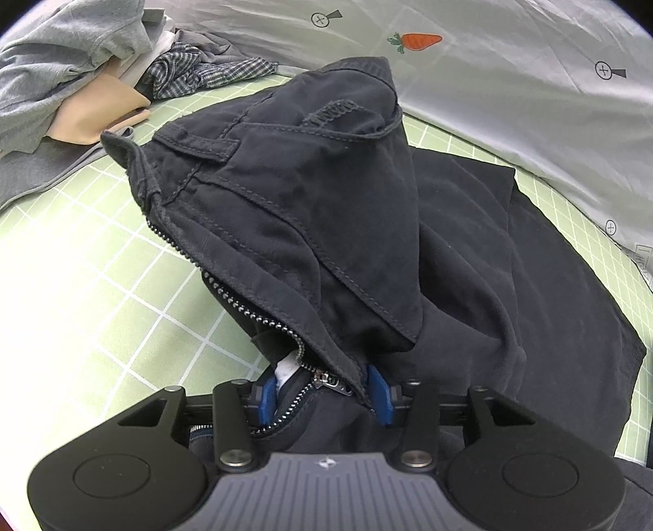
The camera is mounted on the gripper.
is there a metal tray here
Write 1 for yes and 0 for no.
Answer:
0
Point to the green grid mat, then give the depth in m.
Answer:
x=82, y=286, 0.193 m
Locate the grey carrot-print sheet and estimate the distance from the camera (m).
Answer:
x=510, y=82, 0.286 m
